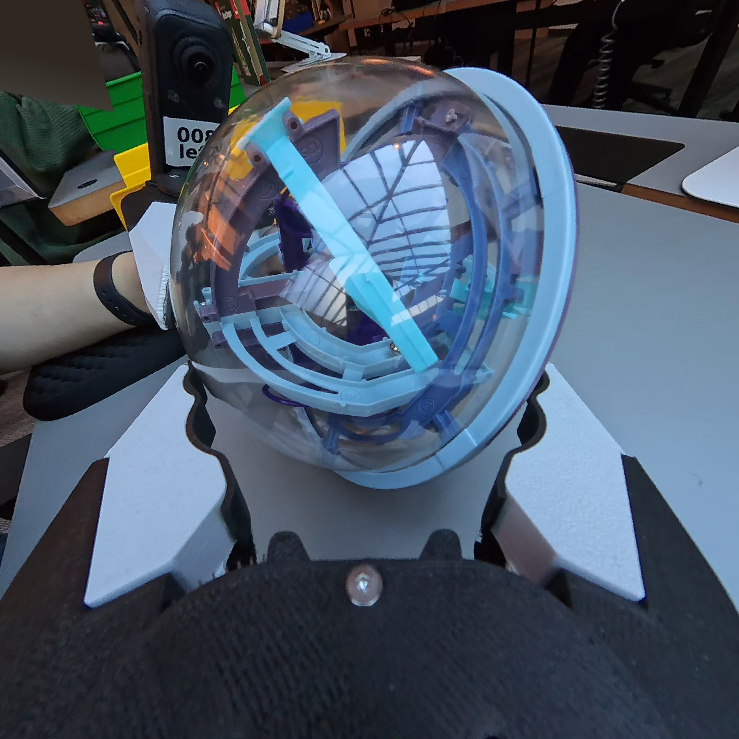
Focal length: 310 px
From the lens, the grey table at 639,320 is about 21.1 centimetres away.
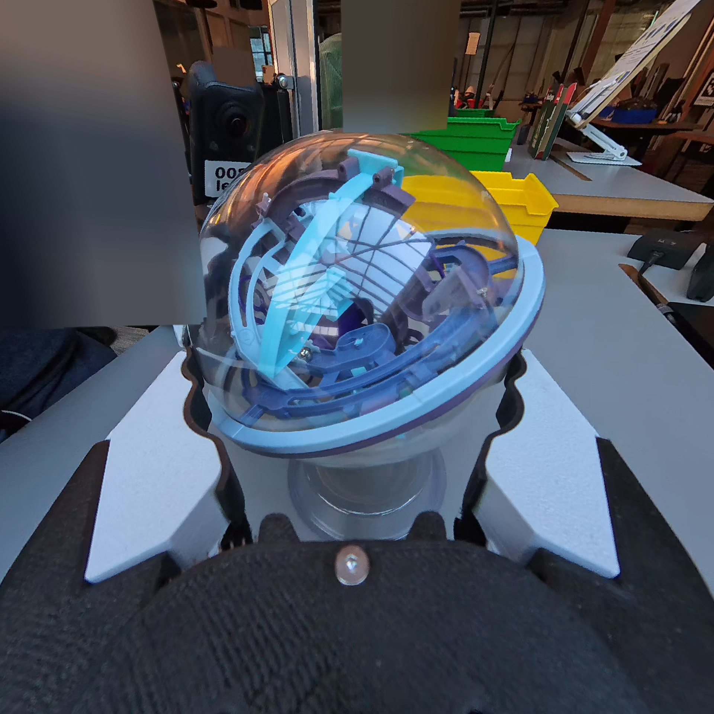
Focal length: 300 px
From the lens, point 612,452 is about 7.5 centimetres away.
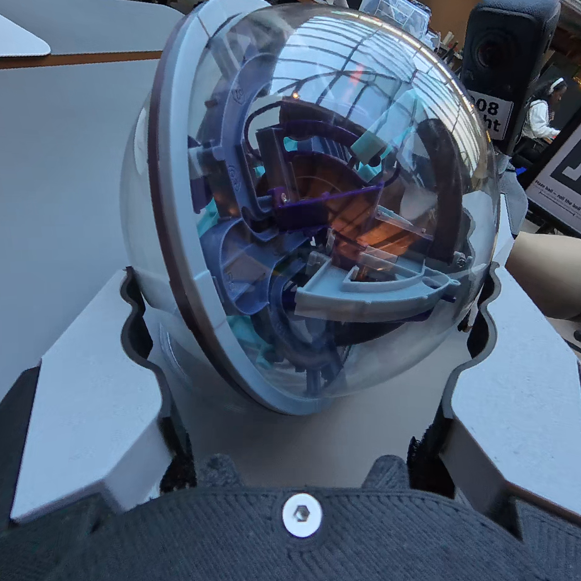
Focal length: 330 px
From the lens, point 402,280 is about 10.0 centimetres away.
